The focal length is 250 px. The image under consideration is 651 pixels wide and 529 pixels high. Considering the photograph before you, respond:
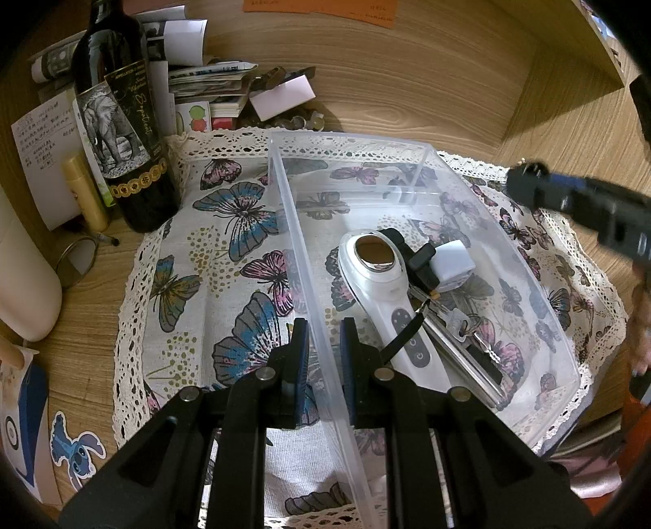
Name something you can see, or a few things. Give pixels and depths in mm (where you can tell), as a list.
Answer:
- butterfly cloth [228, 228]: 209 mm
- clear bin [427, 171]

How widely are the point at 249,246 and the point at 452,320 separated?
174 mm

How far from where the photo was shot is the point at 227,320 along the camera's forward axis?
16.0cm

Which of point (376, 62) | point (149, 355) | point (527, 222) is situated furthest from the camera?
point (527, 222)

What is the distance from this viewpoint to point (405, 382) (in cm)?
7.1

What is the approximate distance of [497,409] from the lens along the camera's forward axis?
0.455 ft

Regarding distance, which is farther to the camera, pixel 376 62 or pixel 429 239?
pixel 376 62

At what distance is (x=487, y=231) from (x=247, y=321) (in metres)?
0.19

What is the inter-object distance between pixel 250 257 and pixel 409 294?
0.12 metres

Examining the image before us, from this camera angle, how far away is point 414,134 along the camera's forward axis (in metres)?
0.39

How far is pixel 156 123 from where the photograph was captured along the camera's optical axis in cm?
15.5

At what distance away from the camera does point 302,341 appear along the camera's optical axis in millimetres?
98

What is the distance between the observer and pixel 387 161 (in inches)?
8.89

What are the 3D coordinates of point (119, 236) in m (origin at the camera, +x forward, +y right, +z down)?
(0.199, -0.219, -0.029)

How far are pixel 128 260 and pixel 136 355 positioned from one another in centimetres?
10.4

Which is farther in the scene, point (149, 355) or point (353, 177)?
point (353, 177)

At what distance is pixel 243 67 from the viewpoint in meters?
0.18

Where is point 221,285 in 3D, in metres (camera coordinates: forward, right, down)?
(0.176, -0.078, 0.017)
